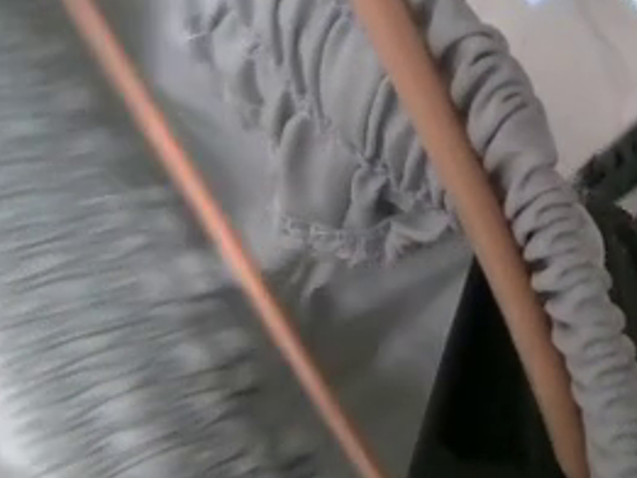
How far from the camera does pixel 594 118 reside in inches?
48.67

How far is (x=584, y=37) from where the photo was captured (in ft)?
4.203

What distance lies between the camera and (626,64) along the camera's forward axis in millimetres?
1273

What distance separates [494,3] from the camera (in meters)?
1.279
